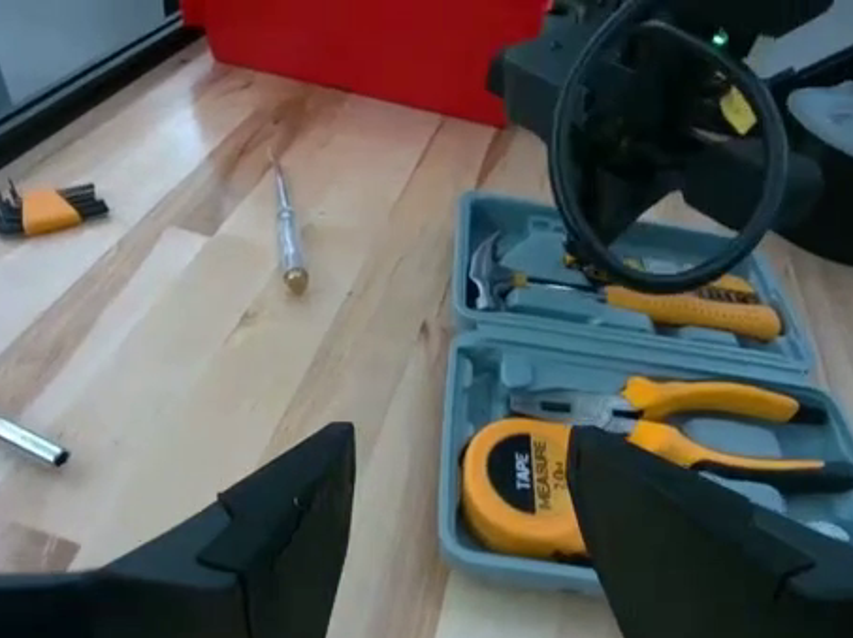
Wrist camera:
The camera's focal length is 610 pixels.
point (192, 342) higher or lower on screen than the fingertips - higher
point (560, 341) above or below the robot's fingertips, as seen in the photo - above
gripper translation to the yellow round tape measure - right by 2.8 centimetres, down by 8.6 centimetres, forward by 10.1 centimetres
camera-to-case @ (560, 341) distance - 30.4 centimetres
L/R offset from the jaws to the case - right by 6.0 centimetres
